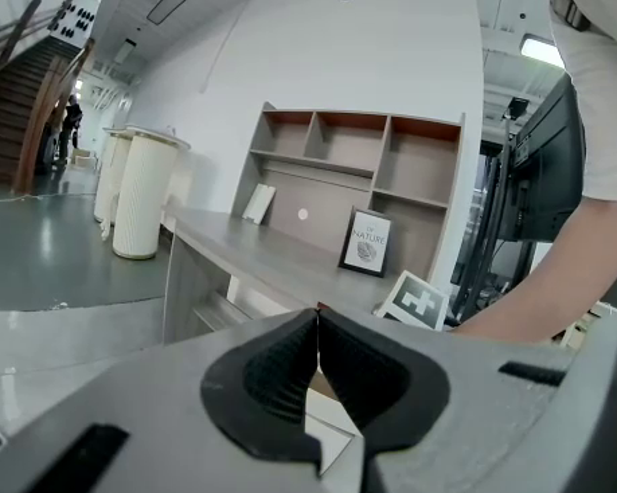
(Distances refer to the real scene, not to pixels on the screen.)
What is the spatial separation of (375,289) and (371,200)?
311 mm

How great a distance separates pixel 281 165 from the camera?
0.943m

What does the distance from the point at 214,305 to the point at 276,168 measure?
2.484ft

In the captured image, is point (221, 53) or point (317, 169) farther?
point (221, 53)

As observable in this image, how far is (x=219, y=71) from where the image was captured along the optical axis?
3.977 ft

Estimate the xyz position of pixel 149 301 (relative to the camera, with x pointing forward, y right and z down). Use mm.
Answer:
(803, -718, 277)

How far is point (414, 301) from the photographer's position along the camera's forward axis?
0.208 metres

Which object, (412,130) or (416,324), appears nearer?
(416,324)

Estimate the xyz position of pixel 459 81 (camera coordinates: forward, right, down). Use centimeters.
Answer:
(54.2, 63.2, -65.6)

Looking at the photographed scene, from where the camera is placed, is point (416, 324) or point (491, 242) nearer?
point (416, 324)

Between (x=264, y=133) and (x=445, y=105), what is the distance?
0.845 meters

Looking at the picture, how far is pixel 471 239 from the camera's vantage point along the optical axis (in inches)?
106.43

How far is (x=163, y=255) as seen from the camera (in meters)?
1.226

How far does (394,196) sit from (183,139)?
1.741m

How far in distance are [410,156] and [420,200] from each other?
24.0cm

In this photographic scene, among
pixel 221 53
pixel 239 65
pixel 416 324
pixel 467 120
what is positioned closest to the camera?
pixel 416 324

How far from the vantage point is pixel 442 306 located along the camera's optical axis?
20.4 cm

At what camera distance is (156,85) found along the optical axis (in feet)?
6.241

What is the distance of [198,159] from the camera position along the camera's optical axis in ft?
4.268

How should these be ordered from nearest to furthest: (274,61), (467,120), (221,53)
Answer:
(467,120)
(274,61)
(221,53)

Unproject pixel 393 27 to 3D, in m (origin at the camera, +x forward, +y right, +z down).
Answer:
(0.615, 0.437, -1.091)

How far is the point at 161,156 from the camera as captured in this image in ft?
3.101

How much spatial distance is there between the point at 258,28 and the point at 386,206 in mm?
1716
